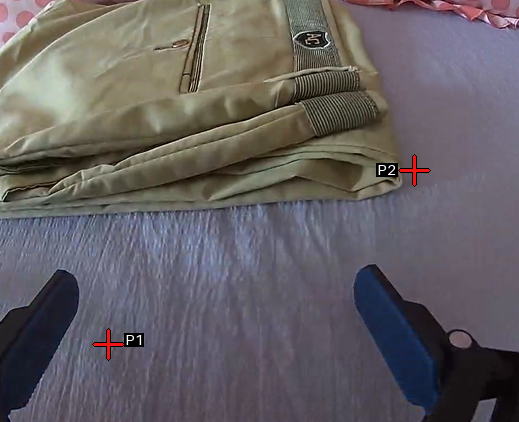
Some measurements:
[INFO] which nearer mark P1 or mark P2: mark P1
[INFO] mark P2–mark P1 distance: 17.1cm
